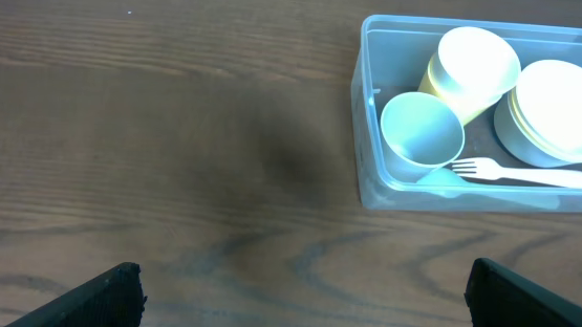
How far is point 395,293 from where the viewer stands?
32.3 cm

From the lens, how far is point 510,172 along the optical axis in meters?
0.38

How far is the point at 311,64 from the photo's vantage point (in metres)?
0.43

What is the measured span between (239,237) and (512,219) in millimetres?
290

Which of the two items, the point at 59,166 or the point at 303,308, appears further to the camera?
the point at 59,166

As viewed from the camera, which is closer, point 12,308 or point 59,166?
point 12,308

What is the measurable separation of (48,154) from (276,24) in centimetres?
30.4

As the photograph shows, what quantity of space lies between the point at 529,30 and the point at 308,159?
0.873ft

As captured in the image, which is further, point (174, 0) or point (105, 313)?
point (174, 0)

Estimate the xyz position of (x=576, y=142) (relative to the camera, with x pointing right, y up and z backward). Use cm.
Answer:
(29.3, 2.2, -33.9)

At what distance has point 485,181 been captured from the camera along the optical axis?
0.38m

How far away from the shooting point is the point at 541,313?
6.5 cm

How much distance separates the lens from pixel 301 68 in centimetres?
42.2

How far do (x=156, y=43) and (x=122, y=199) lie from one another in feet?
0.66

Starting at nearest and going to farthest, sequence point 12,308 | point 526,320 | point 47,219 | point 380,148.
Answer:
point 526,320 < point 380,148 < point 12,308 < point 47,219

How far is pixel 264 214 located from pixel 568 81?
14.13 inches

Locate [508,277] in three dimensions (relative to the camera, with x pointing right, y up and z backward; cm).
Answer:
(5.0, -2.6, -7.7)

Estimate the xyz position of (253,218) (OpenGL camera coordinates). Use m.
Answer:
(-0.037, -0.055, -0.342)

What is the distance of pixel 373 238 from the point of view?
342 mm

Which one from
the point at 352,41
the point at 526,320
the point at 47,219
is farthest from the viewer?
the point at 352,41

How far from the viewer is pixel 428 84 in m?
0.33

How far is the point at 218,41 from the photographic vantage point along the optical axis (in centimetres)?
43.0

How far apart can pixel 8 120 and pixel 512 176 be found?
55.3cm
